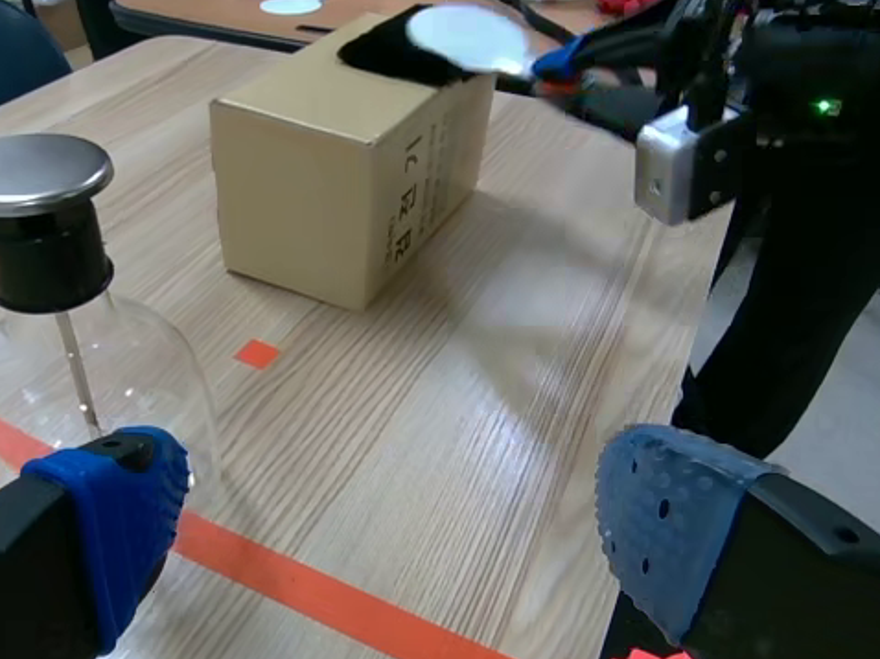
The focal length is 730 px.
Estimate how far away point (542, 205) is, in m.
0.505
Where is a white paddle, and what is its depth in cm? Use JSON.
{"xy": [463, 35], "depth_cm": 40.6}
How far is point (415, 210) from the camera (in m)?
0.427
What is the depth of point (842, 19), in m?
0.302
